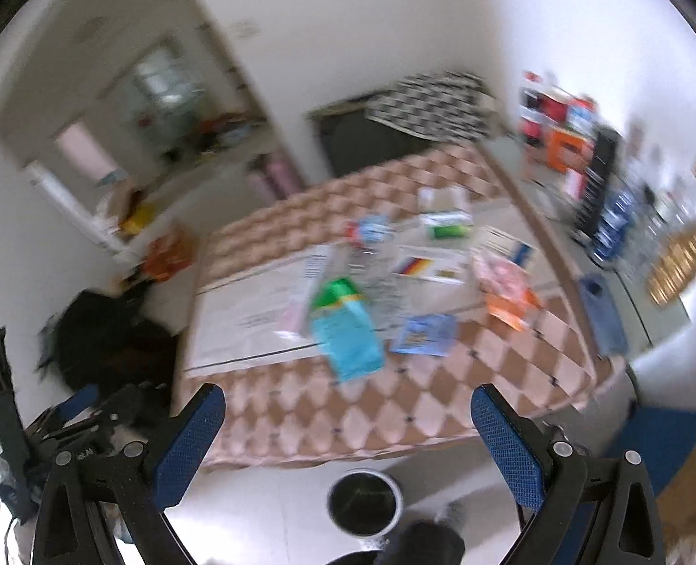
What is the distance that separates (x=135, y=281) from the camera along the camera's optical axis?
7.136 feet

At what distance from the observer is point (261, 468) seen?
1135mm

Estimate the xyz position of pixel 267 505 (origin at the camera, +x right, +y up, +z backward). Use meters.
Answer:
(-0.374, -1.013, -1.018)

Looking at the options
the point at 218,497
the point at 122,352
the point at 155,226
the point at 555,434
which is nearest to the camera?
the point at 555,434

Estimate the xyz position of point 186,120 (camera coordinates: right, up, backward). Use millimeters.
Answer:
(-2439, 2507, -3466)

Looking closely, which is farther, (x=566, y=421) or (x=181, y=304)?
(x=181, y=304)

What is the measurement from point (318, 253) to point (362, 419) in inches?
14.89

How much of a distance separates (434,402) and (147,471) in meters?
0.433

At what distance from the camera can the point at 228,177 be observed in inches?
116.98

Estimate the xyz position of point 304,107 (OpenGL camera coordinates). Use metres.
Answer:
(-0.212, 0.861, -1.238)

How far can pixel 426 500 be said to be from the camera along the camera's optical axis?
0.868 m

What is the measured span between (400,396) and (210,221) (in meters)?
2.612

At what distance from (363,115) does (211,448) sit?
134.5cm

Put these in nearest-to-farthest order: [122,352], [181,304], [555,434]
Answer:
[555,434] < [122,352] < [181,304]

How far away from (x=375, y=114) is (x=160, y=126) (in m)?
4.187

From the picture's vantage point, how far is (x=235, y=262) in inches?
31.02

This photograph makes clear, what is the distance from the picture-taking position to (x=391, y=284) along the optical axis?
571 mm

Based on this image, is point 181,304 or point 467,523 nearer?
point 467,523

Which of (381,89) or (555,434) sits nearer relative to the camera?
(555,434)

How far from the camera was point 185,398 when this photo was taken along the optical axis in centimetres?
58.2

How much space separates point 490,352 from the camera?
1.419 feet

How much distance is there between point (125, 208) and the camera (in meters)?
2.833

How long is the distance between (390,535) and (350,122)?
5.760 ft
